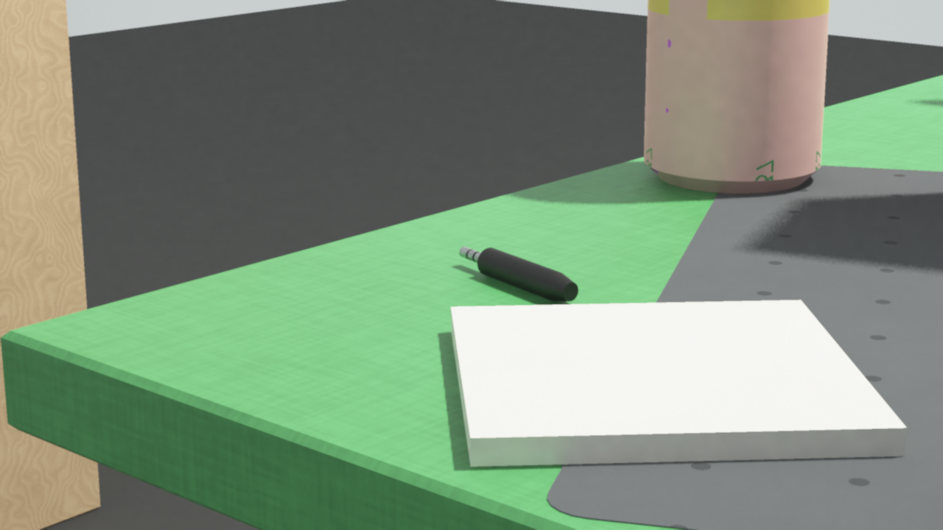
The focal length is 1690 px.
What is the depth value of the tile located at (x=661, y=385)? Around 40.6 cm.
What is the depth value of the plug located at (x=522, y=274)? Around 50.1 cm.
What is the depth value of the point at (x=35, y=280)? Around 182.0 cm.
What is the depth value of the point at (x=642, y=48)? Around 531.0 cm.
